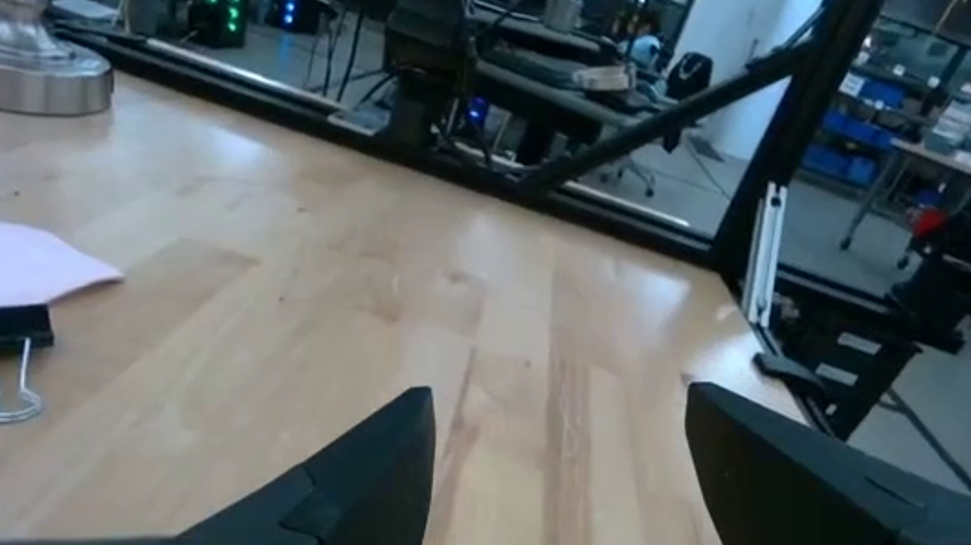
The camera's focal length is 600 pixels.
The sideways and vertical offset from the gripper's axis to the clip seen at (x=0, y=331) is 0.21 m to the left and 0.04 m down.
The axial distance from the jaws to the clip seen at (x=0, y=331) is 0.12 m.
